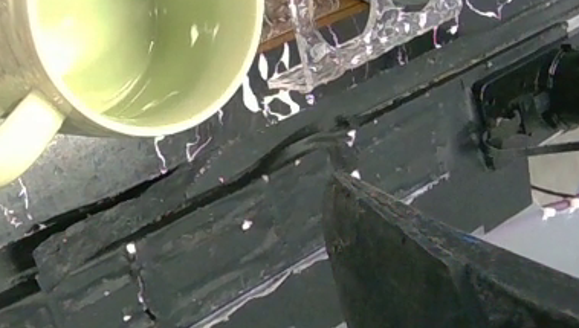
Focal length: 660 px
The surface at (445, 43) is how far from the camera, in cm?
50.2 cm.
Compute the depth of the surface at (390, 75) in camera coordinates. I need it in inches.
18.7 in.
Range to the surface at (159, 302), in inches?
14.5 in.
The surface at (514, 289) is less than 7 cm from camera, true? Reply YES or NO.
NO.
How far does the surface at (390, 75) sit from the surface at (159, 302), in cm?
22.3 cm.
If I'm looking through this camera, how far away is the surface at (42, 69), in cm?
19.0 cm.
